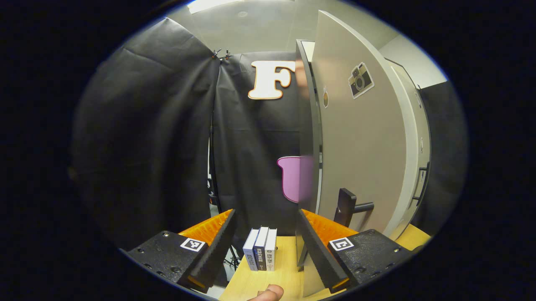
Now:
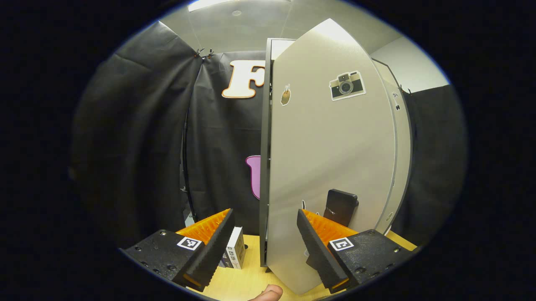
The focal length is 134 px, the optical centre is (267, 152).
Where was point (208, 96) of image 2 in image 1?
[232, 98]
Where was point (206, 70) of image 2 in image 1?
[225, 71]
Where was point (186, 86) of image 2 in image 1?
[209, 88]
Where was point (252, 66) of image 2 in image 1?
[275, 66]
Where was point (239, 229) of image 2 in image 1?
[275, 231]
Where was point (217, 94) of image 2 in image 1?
[241, 96]
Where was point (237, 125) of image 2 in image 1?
[266, 126]
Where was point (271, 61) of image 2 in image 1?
[308, 61]
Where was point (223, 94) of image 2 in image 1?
[250, 96]
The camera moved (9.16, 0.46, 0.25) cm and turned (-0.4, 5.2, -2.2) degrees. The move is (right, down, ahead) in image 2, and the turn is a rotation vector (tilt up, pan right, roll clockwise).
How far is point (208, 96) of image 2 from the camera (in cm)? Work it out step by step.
Match in image 1: (232, 98)
Lens distortion: too large to triangulate
Depth by eye ≈ 61.5 cm
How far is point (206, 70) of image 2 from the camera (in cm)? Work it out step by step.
Match in image 1: (225, 71)
Lens distortion: too large to triangulate
Depth by eye ≈ 61.1 cm
